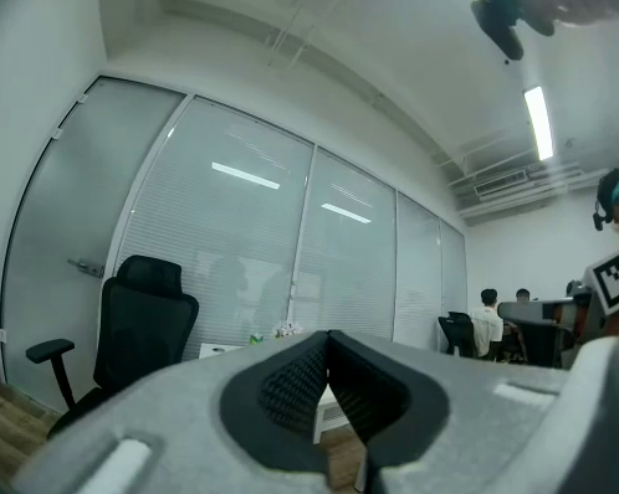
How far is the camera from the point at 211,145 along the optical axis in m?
1.133

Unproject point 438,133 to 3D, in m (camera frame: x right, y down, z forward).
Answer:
(1.803, -1.642, 2.054)

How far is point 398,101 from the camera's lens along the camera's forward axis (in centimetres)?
178.2

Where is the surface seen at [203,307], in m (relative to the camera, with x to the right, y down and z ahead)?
(-0.613, 0.345, 0.997)

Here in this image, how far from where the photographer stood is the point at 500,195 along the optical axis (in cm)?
214.8

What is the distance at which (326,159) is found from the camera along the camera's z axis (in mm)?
1569

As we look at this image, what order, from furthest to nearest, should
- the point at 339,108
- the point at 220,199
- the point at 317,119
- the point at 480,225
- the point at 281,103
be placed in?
the point at 480,225 → the point at 339,108 → the point at 317,119 → the point at 281,103 → the point at 220,199

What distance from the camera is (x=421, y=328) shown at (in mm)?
1845

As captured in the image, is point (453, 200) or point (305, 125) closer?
point (305, 125)

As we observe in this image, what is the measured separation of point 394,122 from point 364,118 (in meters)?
0.691

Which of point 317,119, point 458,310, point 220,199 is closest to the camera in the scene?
point 220,199

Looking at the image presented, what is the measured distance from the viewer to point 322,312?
1.324 meters

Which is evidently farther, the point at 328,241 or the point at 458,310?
the point at 458,310

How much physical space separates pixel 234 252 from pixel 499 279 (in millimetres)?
3860

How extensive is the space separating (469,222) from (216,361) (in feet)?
14.188

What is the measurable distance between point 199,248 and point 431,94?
2.858 meters

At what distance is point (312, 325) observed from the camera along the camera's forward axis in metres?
1.272

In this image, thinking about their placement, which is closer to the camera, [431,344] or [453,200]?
[431,344]

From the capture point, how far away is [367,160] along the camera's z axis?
182.9 cm

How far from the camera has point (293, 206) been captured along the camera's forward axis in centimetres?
135.7

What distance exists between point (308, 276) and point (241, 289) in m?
0.462

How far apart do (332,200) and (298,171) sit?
1.180 feet

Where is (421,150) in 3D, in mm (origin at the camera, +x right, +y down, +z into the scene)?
(1836, -1612, 2565)
